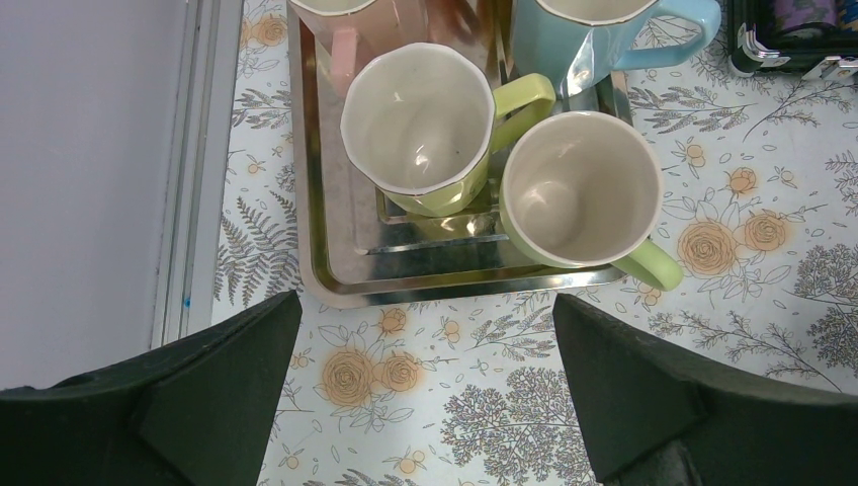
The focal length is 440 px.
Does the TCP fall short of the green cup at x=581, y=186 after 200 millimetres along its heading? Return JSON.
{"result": false}
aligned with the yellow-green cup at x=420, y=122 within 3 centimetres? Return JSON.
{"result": false}
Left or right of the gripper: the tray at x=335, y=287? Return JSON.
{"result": "left"}
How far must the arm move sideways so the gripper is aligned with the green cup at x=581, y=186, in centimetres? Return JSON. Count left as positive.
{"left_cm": -11.0}
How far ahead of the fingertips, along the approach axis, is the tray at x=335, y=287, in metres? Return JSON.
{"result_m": 0.111}
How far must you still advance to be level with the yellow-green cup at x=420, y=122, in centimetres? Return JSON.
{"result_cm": 18.7}
